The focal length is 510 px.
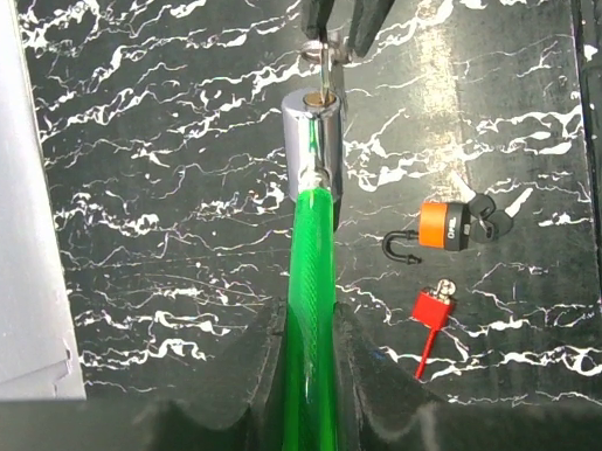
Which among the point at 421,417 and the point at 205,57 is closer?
the point at 421,417

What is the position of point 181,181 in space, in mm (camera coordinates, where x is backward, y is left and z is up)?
(-647, 150, 54)

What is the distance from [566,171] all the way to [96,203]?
0.591 meters

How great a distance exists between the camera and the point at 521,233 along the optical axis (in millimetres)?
469

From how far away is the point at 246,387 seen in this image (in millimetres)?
81

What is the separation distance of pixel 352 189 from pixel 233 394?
473mm

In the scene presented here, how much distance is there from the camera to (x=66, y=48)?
71.7 centimetres

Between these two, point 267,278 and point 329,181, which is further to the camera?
point 267,278

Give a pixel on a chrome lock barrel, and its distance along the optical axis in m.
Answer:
[312, 129], 0.169 m

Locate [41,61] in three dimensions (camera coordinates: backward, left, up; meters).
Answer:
(-0.742, 0.371, 0.234)

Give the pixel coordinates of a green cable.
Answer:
(312, 258)

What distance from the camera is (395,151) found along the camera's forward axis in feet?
1.697

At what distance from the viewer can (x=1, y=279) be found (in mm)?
707

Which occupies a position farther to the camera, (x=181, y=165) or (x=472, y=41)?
(x=181, y=165)

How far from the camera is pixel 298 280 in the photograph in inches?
5.45

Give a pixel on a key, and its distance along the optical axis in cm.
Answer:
[326, 76], 16.7 cm

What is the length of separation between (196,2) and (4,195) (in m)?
0.390

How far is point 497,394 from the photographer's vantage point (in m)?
0.490

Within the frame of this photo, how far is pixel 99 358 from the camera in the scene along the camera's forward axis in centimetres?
74.5

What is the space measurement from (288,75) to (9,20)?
1.547ft
